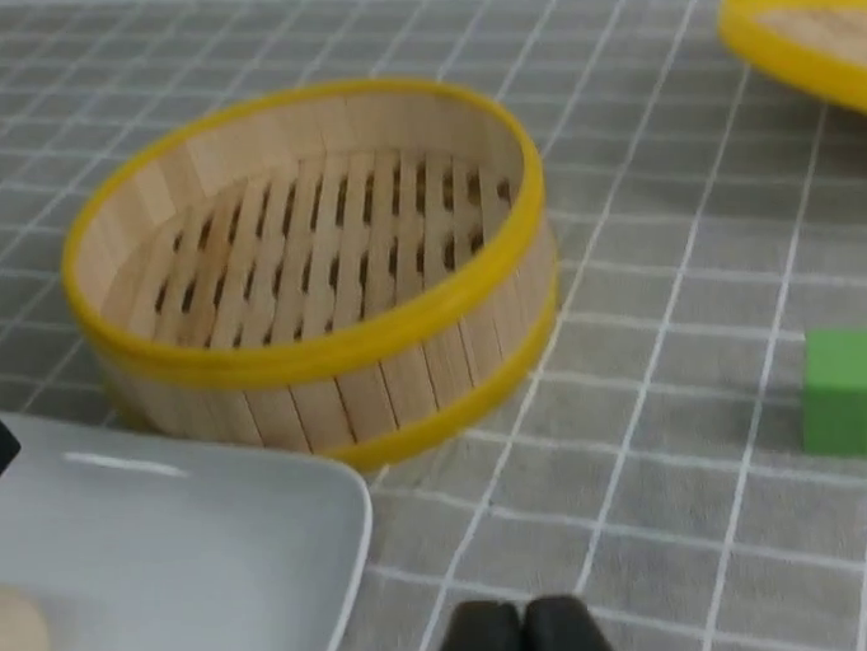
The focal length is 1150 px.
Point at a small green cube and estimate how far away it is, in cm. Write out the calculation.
Pixel: (854, 355)
Edges: (853, 329), (853, 457)
Size in the image = 457 - 329 = 128 px
Physical size: about 4.8 cm
Depth = focal length * physical size / size in the image = 1150 * 4.8 / 128 = 43.1 cm
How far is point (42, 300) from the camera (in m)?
0.621
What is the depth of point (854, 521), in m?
0.419
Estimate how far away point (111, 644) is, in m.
0.427
